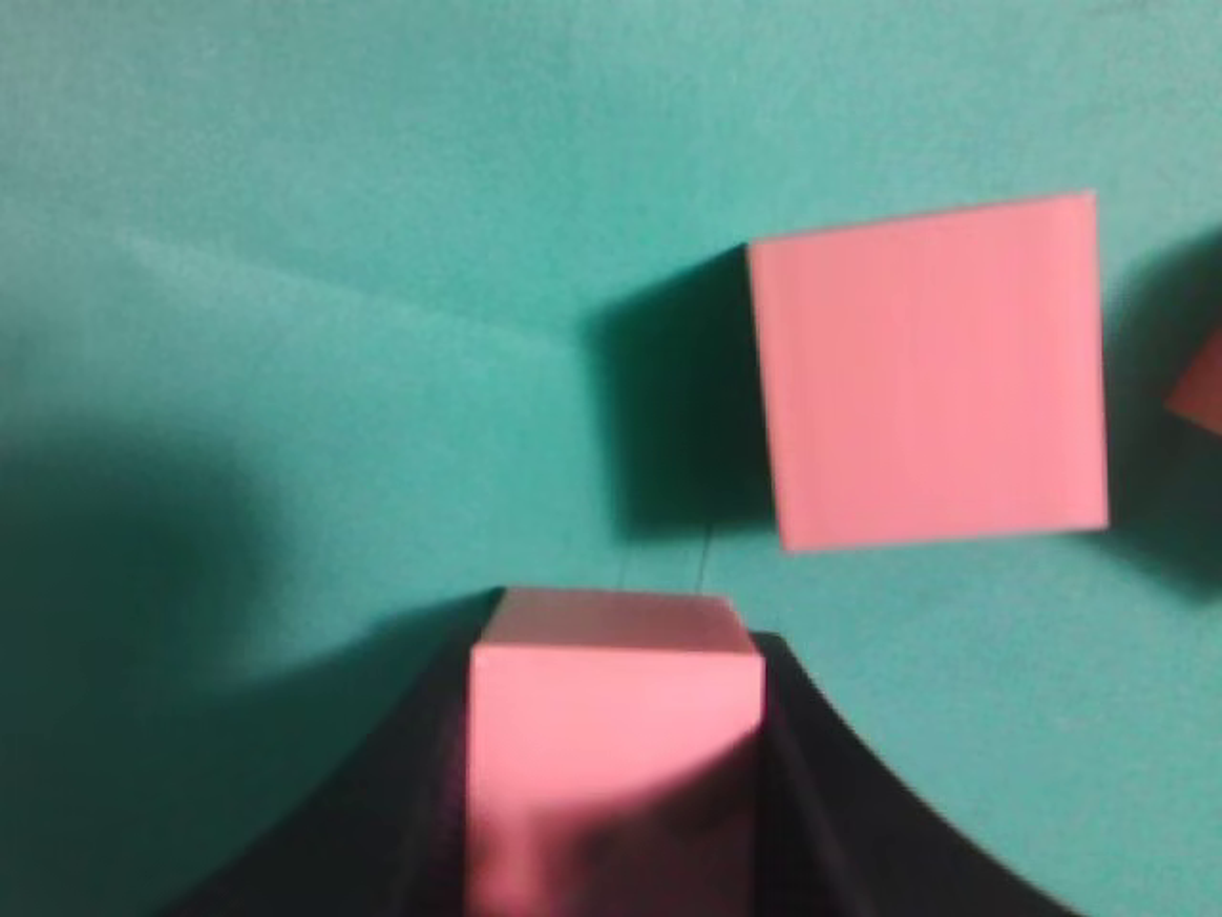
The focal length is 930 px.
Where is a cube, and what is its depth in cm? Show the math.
Position in the image: (930, 344)
Edge pixels: (764, 386), (1101, 360)
Apparent size = sqrt((1101 - 764)**2 + (386 - 360)**2) = 338 px
Actual size ~ 3.1 cm
Distance = focal length * actual size / apparent size = 930 * 3.1 / 338 = 8.5 cm
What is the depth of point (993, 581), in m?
0.12
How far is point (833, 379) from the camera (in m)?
0.09
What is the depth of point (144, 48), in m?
0.13
